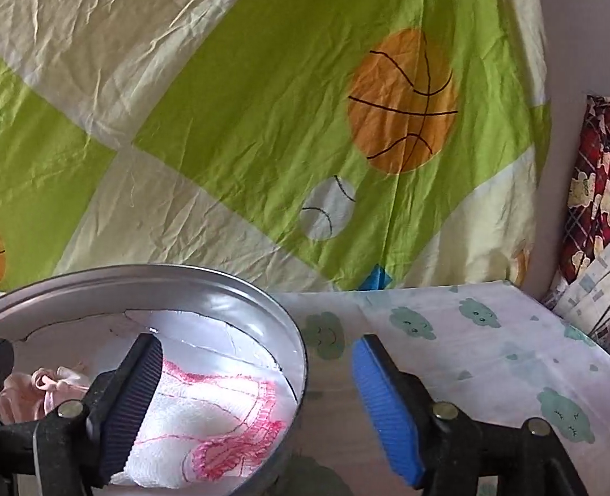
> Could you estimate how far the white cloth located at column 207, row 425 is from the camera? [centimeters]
~15.9 centimeters
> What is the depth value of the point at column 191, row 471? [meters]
~0.115 meters
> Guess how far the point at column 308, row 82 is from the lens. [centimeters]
~33.2 centimeters
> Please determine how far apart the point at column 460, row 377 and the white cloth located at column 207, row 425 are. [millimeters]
~210 millimeters
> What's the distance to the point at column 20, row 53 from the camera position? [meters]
~0.224 meters
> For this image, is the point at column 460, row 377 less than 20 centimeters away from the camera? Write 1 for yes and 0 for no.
0
